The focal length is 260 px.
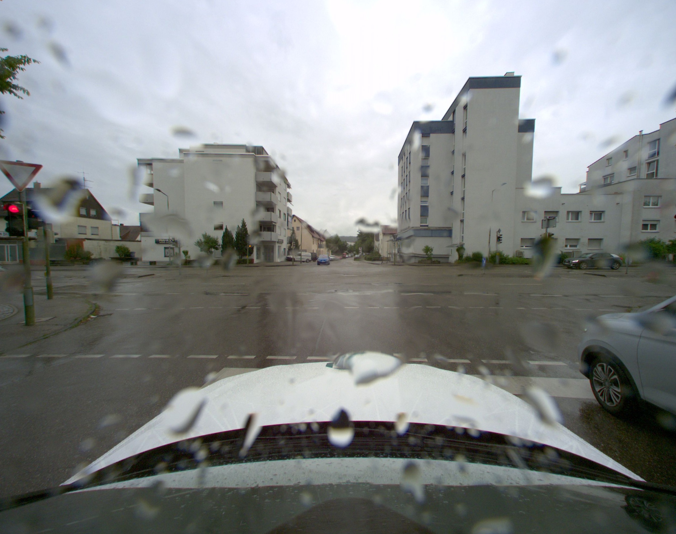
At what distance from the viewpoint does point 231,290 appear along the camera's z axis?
14035 millimetres

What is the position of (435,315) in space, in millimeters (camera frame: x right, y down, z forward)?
(2834, 1381, 7477)

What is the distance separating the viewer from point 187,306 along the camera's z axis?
388 inches

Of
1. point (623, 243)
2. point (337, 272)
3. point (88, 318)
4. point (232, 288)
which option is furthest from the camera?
point (623, 243)

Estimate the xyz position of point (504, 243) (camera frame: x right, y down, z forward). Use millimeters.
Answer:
(20119, -2812, 30839)

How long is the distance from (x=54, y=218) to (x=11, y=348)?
4434 cm

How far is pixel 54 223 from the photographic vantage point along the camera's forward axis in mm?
35511

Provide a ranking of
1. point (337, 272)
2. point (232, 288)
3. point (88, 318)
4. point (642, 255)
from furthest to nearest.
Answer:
point (642, 255) > point (337, 272) > point (232, 288) > point (88, 318)

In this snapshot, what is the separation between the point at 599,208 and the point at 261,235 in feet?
139

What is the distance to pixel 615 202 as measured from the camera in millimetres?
30010

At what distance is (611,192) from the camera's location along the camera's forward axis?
31269mm

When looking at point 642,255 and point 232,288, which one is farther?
point 642,255

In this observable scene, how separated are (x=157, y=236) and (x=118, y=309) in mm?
31087

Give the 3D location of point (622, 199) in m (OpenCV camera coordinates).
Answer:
(33.83, -7.96, 29.91)

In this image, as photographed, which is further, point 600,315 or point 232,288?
point 232,288

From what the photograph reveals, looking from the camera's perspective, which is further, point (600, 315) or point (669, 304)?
point (600, 315)

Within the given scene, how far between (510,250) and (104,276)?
4064cm

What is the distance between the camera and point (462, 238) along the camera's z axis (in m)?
32.7

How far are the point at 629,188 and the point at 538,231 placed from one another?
425 inches

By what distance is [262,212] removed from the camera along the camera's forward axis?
36.2m

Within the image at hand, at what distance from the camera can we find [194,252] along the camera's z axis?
35.9 metres

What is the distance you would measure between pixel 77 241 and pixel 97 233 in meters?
7.07

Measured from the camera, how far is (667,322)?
6.78 ft
